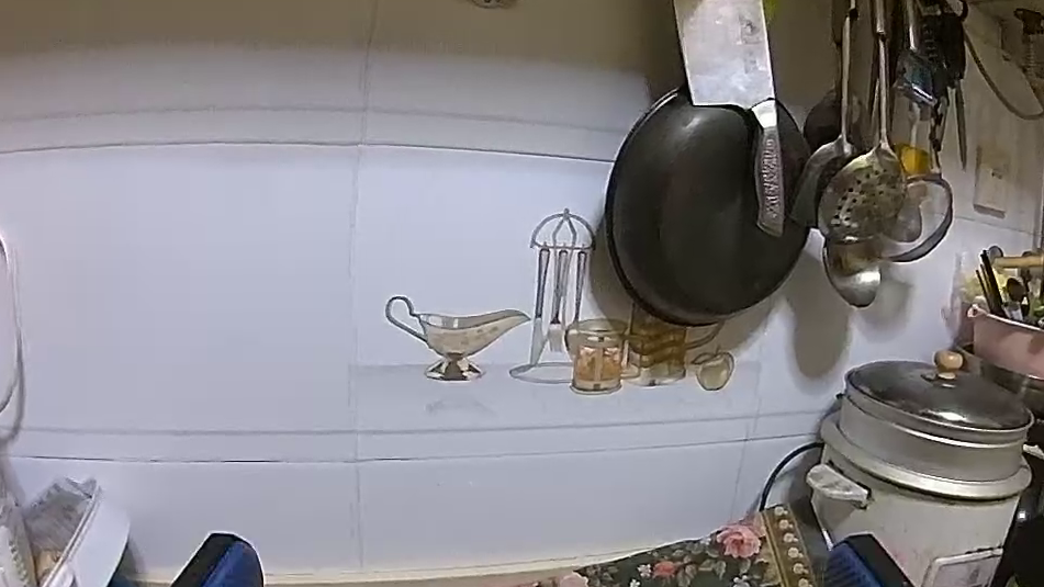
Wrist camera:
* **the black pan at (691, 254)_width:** 14.9 cm
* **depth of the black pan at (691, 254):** 59.6 cm
